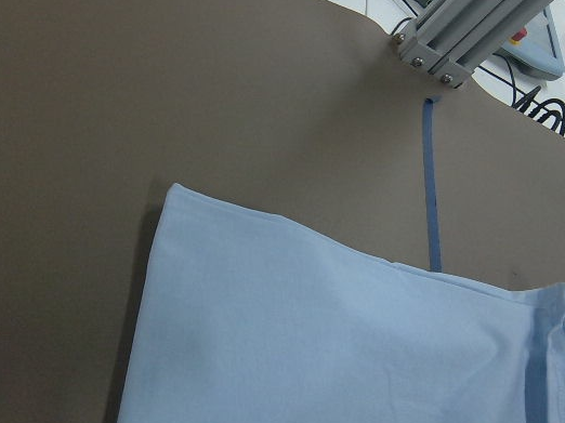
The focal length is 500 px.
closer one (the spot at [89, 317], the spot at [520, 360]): the spot at [89, 317]
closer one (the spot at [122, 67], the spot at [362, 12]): the spot at [122, 67]
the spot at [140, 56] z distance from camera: 30 centimetres
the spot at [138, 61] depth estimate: 30 centimetres
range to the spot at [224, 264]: 26 centimetres
